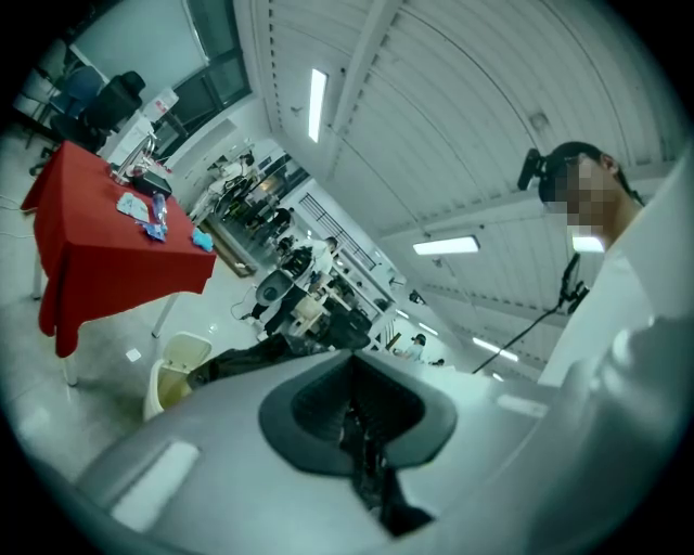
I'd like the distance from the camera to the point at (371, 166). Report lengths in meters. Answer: ~2.47 m
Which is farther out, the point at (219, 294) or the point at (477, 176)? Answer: The point at (219, 294)
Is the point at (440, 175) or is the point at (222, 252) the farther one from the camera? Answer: The point at (222, 252)
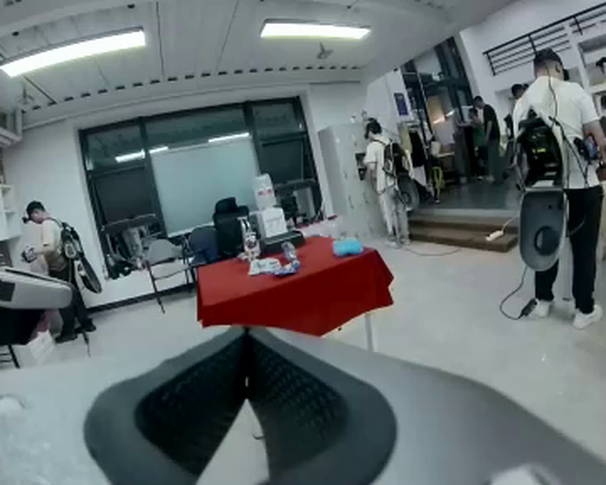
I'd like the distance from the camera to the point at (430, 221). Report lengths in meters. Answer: ~3.97 m
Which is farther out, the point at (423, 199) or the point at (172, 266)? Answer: The point at (423, 199)
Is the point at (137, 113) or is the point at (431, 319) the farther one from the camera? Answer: The point at (137, 113)
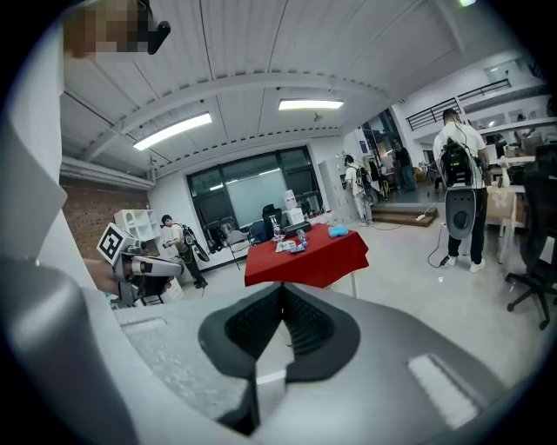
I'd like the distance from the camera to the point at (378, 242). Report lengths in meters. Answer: ~2.01 m
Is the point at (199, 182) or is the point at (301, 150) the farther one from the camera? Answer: The point at (301, 150)
